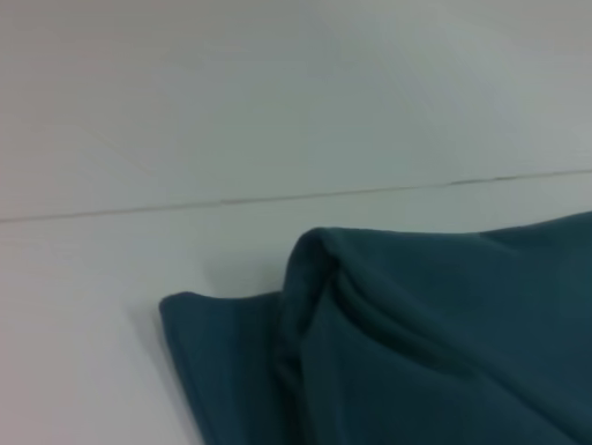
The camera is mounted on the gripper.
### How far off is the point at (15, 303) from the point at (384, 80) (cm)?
31.2

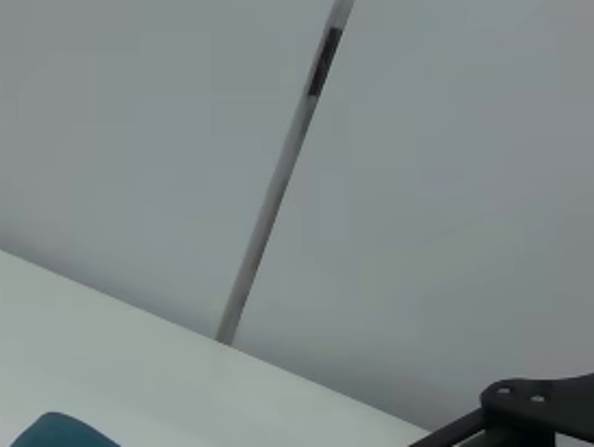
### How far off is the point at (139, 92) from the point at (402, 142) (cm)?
16.2

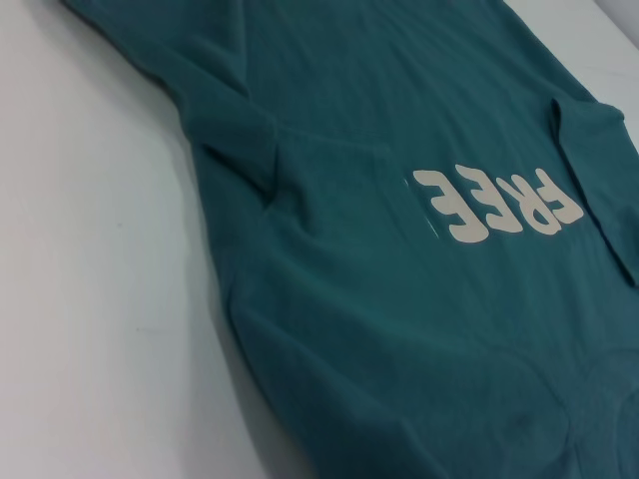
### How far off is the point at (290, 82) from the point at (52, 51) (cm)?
12.9

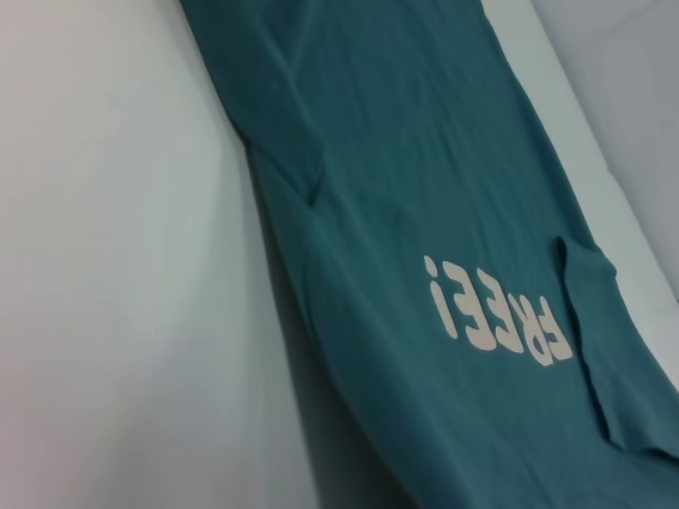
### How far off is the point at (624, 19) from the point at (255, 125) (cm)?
84.8

